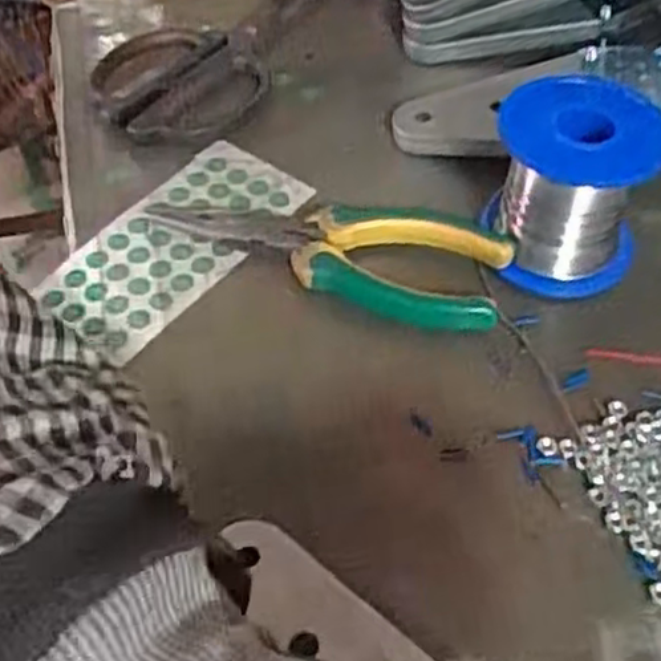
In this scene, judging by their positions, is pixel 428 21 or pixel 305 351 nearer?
pixel 305 351

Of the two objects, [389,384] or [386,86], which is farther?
[386,86]

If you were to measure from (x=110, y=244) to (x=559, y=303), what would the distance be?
0.194 m

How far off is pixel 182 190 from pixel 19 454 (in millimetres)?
225

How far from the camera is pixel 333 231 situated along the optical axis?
388 millimetres

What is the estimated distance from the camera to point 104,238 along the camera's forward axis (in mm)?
407

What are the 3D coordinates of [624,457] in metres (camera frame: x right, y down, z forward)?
(0.104, 0.045, 0.332)

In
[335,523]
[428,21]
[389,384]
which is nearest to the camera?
[335,523]

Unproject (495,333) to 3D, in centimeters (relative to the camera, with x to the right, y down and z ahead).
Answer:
(6.5, 0.1, 36.9)

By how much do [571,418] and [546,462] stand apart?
22 mm

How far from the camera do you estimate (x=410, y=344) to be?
1.208 feet

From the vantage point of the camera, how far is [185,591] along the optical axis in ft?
0.659

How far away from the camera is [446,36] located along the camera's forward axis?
0.472 meters

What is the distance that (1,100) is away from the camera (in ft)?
3.312

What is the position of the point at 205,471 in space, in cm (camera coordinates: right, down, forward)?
(-4.4, 4.9, 32.4)

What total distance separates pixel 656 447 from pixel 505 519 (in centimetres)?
6.1

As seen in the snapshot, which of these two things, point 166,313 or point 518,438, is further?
point 166,313

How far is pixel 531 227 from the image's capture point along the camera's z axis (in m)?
0.376

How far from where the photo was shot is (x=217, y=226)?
403 millimetres

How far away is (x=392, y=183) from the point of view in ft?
1.454

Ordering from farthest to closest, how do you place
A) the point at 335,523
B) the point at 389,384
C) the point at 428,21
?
the point at 428,21 > the point at 389,384 > the point at 335,523

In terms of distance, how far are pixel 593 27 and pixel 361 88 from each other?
12.1 cm

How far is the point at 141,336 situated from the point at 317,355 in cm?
7.2
